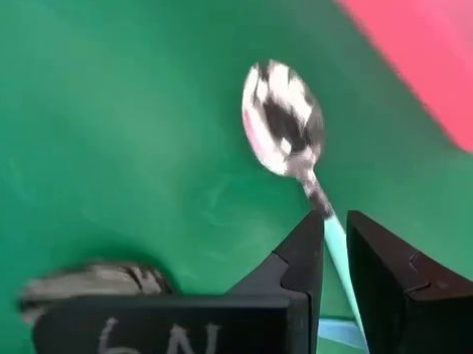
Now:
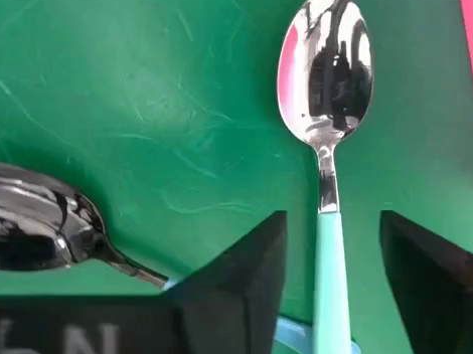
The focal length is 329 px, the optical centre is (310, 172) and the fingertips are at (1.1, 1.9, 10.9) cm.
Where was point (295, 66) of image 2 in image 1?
[253, 123]
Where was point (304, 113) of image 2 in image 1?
[276, 154]
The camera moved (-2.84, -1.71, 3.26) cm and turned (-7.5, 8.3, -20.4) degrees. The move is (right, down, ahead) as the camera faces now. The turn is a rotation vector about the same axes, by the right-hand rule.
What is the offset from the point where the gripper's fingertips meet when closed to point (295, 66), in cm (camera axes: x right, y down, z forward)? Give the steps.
Same point in image 1: (253, 123)
Lens distortion: small
Without the rotation = (253, 123) rotated by (7.5, -8.3, 20.4) degrees = (231, 49)
Shift in x = 231 − 295 = -64 px
Pixels from centre = 231 − 310 = -79 px
Depth = (focal length × move right − pixels from centre × move ahead) / shift = (329 × (-2.84) − (-79) × 3.26) / (-64) = (-934.36 − (-257.54)) / (-64) = -676.82 / (-64) = 10.6 cm
Right of the camera = (x − centre x) × depth / focal length = (295 − 310) × 10.6 / 329 = -0.5 cm
Down from the camera = (y − centre y) × depth / focal length = (66 − 172) × 10.6 / 329 = -3.4 cm
From the fingertips = (right, down, depth) − fingertips = (-0.5, -3.4, 10.6) − (1.1, 1.9, 10.9) = (-1.6, -5.3, -0.3) cm
If I closed now, would that point be between the fingertips? no
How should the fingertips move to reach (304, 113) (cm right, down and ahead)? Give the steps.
Same point in image 1: (276, 154)
Lens distortion: small
Without the rotation = (276, 154) rotated by (7.5, -8.3, 20.4) degrees = (243, 90)
Shift in x = 243 − 304 = -61 px
Pixels from centre = 243 − 310 = -67 px
Depth = (focal length × move right − pixels from centre × move ahead) / shift = (329 × (-2.84) − (-67) × 3.26) / (-61) = (-934.36 − (-218.42)) / (-61) = -715.94 / (-61) = 11.7 cm
Right of the camera = (x − centre x) × depth / focal length = (304 − 310) × 11.7 / 329 = -0.2 cm
Down from the camera = (y − centre y) × depth / focal length = (113 − 172) × 11.7 / 329 = -2.1 cm
From the fingertips = (right, down, depth) − fingertips = (-0.2, -2.1, 11.7) − (1.1, 1.9, 10.9) = (-1.3, -4.0, 0.8) cm
If I closed now, would that point be between the fingertips? no
